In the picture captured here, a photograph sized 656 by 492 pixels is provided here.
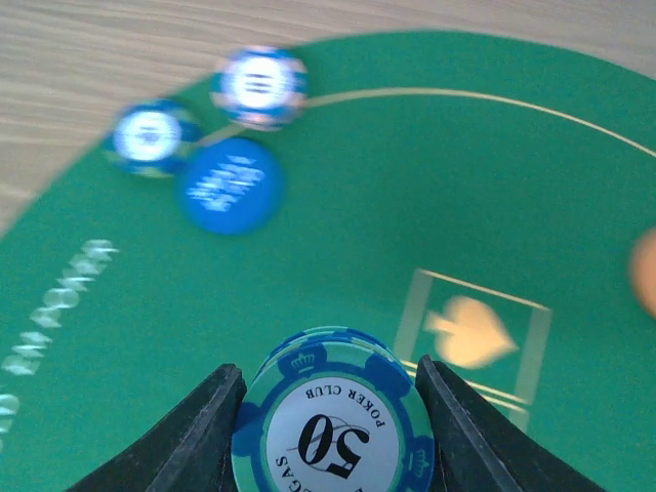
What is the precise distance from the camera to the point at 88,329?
18.7 centimetres

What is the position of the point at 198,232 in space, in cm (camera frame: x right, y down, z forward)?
(-6.3, -0.8, 19.4)

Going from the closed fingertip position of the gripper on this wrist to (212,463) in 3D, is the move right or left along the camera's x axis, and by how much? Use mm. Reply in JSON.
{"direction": "left", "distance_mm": 22}

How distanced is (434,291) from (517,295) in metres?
0.037

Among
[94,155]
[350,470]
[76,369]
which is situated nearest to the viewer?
[350,470]

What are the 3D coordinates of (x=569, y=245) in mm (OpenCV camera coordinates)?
(110, -1, 183)

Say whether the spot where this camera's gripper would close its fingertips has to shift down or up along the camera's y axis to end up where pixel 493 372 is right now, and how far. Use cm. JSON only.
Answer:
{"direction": "down", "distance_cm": 2.1}

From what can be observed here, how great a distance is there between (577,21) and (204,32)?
0.200m

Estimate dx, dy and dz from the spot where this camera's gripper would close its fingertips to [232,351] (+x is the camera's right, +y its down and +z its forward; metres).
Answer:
(-0.045, 0.014, 0.085)

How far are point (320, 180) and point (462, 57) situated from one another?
0.099 meters

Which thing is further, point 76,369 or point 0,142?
point 0,142

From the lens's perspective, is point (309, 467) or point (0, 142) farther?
point (0, 142)

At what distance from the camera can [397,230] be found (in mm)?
189

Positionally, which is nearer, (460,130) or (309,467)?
(309,467)

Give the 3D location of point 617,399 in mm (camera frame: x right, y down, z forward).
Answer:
(122, 64, 168)

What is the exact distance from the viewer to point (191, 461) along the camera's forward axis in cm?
6.1

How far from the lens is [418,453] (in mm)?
79

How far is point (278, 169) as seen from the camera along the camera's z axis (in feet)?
0.641

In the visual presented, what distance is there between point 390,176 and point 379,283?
52mm

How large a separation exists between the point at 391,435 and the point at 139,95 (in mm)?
213

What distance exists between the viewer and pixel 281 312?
0.183 meters

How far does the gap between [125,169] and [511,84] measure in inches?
7.91

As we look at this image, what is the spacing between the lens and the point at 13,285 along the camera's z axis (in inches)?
7.60

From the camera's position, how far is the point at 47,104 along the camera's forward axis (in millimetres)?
216

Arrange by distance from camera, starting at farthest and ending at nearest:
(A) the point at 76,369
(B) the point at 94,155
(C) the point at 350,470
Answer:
1. (B) the point at 94,155
2. (A) the point at 76,369
3. (C) the point at 350,470

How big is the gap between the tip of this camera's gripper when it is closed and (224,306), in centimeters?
10.2

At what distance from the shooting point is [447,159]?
0.195 meters
